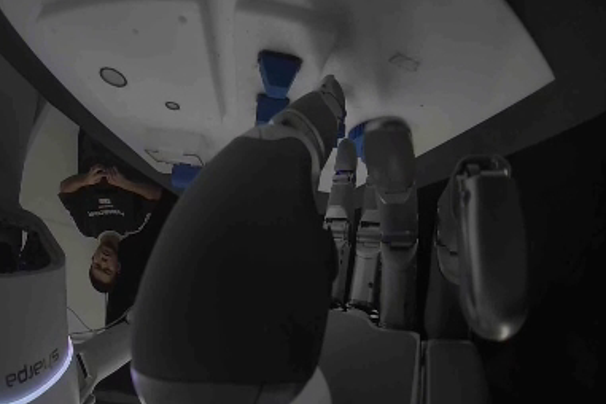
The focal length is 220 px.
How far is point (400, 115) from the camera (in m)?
0.163
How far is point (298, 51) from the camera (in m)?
0.106
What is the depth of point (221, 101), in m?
0.157
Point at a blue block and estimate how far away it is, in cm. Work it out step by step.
Pixel: (277, 70)
Edges: (261, 74), (296, 74)
Size in pixels = 296 − 261 = 35 px
True size ≈ 1.8 cm
Distance from the camera = focal length × true size ÷ size in pixels = 220 × 1.8 ÷ 35 = 11.3 cm
